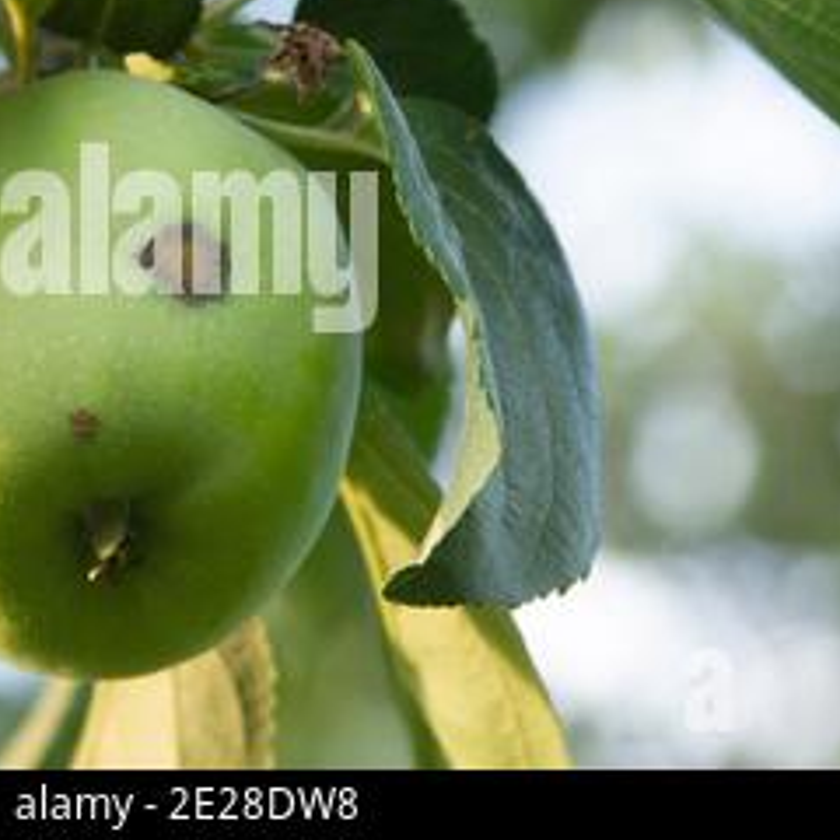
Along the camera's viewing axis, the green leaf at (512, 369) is 453 mm out.
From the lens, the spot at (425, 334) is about 524 mm away.
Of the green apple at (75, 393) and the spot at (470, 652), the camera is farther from the spot at (470, 652).
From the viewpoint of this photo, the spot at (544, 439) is 448 mm away.
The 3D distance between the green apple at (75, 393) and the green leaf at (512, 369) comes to 60 mm.
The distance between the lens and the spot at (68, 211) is 428 mm.
